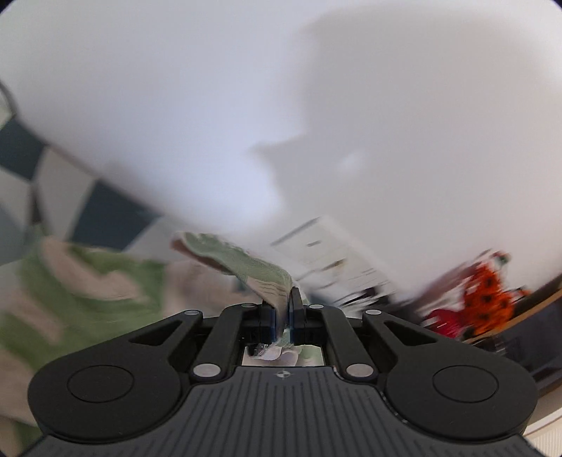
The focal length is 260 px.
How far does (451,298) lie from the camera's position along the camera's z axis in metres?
0.674

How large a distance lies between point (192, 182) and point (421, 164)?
329 millimetres

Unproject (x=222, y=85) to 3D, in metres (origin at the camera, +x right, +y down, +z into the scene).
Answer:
(-0.065, -0.158, 0.246)

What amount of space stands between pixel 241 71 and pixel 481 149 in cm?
36.0

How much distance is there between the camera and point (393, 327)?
8.4cm

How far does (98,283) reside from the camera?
0.736 feet

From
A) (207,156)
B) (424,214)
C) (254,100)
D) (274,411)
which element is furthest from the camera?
(424,214)

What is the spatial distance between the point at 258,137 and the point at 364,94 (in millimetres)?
136

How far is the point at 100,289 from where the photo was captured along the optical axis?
0.736 ft

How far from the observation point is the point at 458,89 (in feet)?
0.779

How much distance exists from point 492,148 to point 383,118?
0.690 ft

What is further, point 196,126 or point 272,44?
point 196,126

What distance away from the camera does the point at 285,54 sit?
0.223m

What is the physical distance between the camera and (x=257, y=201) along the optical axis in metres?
0.385

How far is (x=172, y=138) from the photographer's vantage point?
0.292 metres

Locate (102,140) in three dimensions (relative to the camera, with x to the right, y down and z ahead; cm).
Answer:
(-23.9, -12.2, 27.3)

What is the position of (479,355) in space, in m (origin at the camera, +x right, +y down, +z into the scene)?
(0.058, 0.036, 0.054)

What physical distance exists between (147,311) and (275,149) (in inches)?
9.68

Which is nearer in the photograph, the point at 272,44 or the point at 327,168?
the point at 272,44

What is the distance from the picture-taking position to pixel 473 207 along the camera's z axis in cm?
41.1

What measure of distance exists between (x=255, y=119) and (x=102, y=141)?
209mm

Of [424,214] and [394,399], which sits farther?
[424,214]

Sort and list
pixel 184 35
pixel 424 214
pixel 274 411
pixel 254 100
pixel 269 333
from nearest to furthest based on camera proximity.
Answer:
pixel 274 411
pixel 269 333
pixel 184 35
pixel 254 100
pixel 424 214
